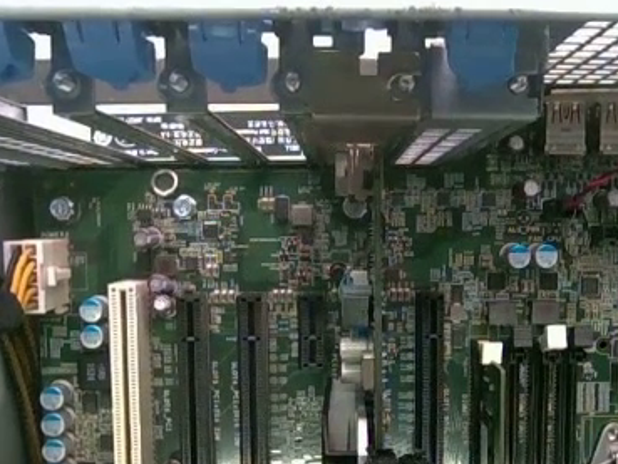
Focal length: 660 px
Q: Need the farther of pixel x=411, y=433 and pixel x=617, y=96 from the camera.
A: pixel x=411, y=433
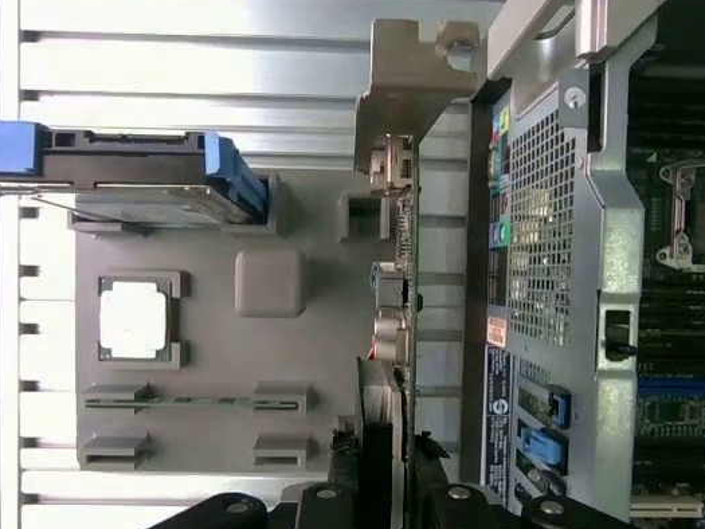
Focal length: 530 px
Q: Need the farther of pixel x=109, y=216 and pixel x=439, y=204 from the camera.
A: pixel x=439, y=204
